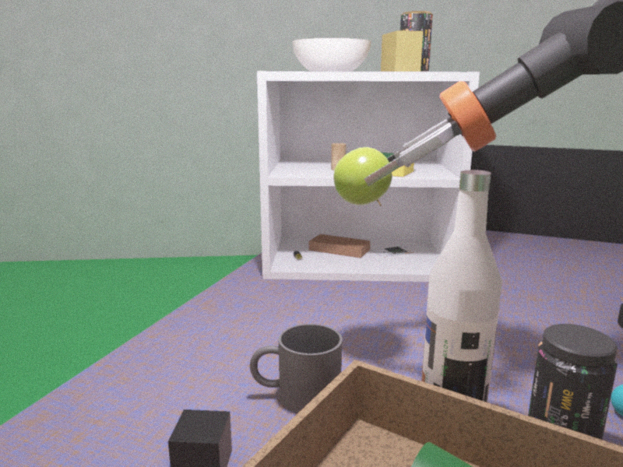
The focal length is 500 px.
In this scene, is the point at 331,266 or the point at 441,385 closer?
the point at 441,385

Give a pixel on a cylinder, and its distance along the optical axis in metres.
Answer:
(337, 153), 1.040 metres

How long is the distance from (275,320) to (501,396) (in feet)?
1.235

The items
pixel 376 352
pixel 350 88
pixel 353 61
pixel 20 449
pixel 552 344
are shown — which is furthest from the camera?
pixel 350 88

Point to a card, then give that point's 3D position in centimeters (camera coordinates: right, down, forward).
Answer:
(392, 251), at (18.8, 4.2, 115.4)

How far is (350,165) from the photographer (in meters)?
0.616

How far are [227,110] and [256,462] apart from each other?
2.606 metres

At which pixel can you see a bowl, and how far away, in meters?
(331, 54), 0.957 meters

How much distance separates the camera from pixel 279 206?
1.210 m

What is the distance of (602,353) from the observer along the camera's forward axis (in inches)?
19.21

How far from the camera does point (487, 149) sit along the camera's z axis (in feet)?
4.349

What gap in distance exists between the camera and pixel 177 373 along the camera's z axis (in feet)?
2.286

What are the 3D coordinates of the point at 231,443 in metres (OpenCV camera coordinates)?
(-0.087, 0.230, 0.547)

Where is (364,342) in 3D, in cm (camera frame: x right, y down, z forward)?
(8.4, 17.0, 78.3)

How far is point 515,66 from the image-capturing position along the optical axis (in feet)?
1.864

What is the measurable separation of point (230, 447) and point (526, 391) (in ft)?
1.283

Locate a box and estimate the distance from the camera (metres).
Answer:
[339,245], 1.125 metres

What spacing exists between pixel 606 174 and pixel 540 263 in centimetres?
32.2

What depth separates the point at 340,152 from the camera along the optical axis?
103.9 centimetres

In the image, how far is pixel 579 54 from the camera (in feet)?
1.733

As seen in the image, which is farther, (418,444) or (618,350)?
(618,350)
